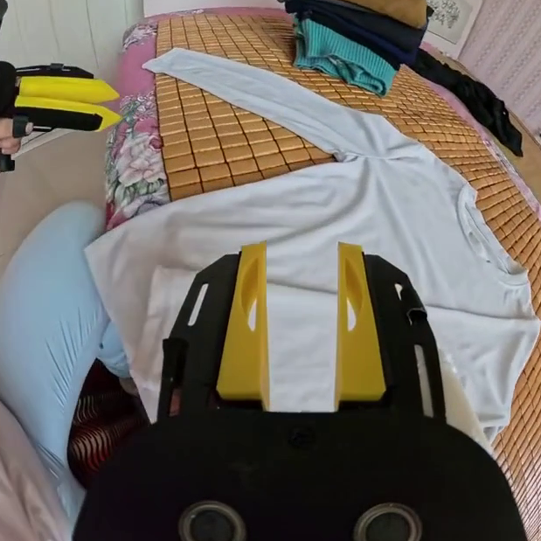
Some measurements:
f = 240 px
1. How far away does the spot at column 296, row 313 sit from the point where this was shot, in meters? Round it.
0.22 meters
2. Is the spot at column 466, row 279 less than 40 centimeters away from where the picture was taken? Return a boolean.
true
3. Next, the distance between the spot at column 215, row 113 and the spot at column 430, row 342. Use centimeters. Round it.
37 centimeters
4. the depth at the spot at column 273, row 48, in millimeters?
427 millimeters
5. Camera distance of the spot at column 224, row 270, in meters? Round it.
0.10 meters
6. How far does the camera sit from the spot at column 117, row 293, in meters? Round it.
0.22 meters
